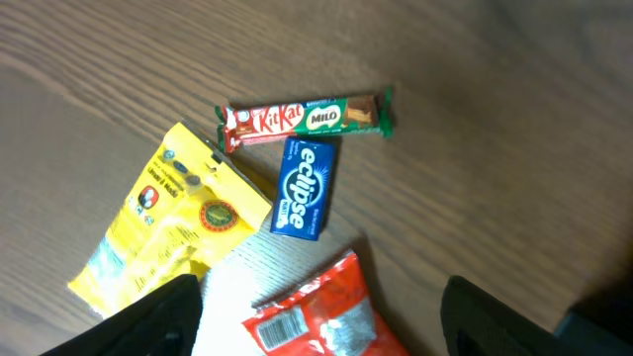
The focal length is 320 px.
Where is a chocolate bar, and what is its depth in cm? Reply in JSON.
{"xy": [341, 115], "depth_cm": 24.8}
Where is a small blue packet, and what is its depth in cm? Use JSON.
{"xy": [309, 154], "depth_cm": 25.1}
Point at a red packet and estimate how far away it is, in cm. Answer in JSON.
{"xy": [323, 321], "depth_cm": 23.7}
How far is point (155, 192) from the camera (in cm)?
25.4
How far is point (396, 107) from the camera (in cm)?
26.7
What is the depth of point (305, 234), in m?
0.25
